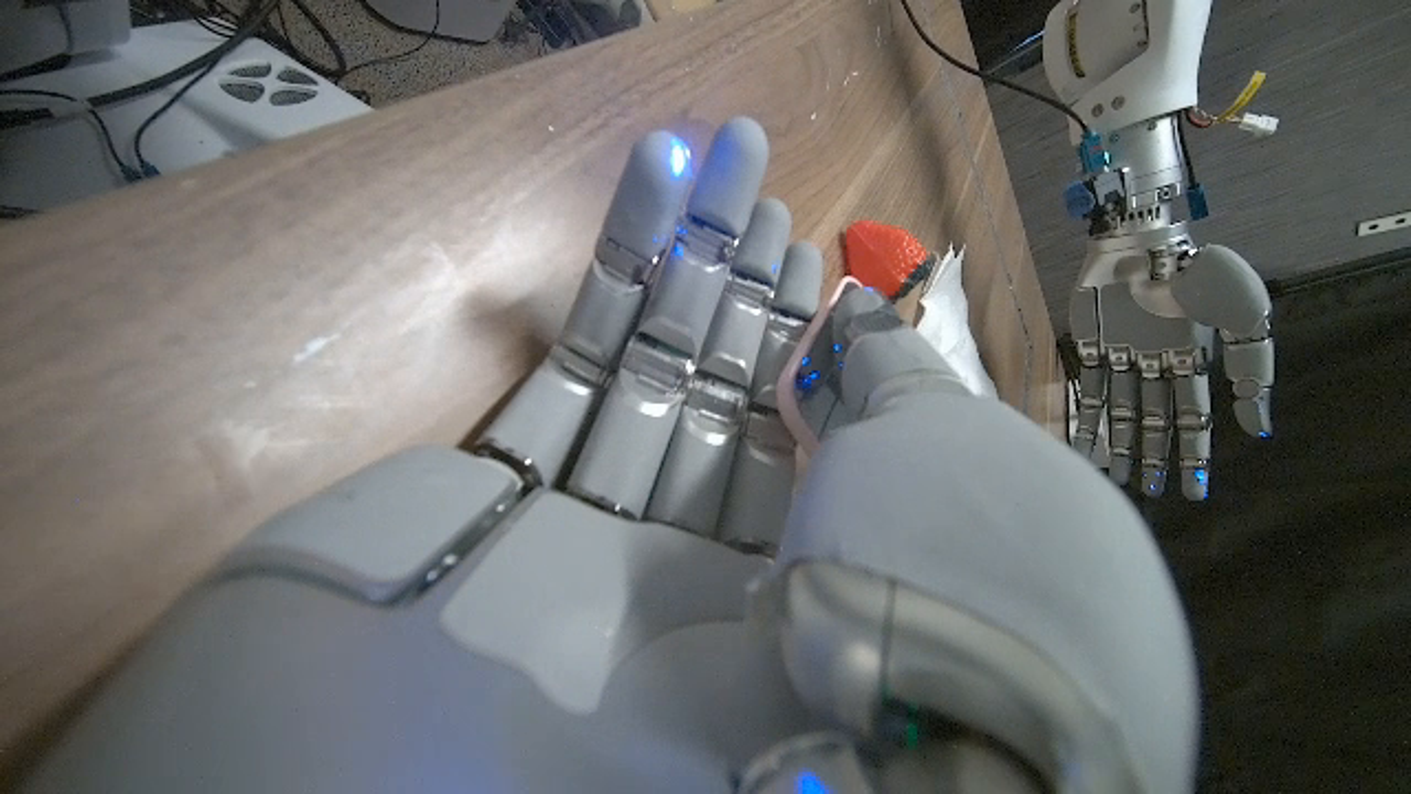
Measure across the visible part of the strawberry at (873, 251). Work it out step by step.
Actual span ≈ 5.2 cm
Edges: (841, 234), (924, 279)
Span in the image = √((924 − 841)² + (279 − 234)²) = 94 px
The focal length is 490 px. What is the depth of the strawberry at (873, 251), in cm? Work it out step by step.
Distance from the camera = focal length × actual span ÷ span in the image = 490 × 5.2 ÷ 94 = 27.1 cm
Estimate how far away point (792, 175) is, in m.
0.259
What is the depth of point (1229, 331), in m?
0.322
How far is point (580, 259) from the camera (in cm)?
15.3
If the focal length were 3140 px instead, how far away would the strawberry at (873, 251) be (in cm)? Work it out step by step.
Distance from the camera = focal length × actual span ÷ span in the image = 3140 × 5.2 ÷ 94 = 173.7 cm
